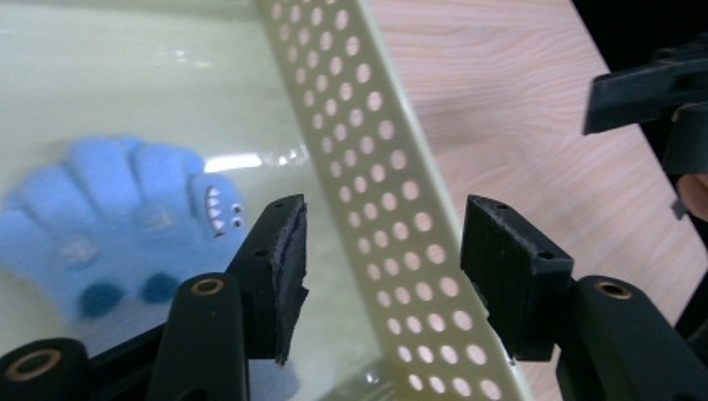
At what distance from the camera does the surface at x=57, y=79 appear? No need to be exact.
Approximately 7 inches.
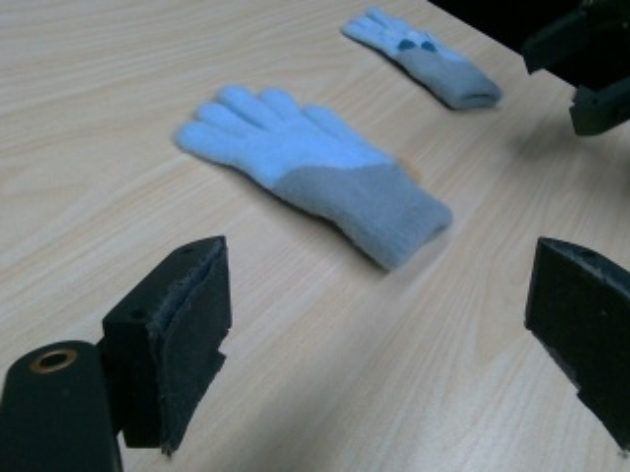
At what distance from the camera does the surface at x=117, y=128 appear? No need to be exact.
Approximately 8 inches.
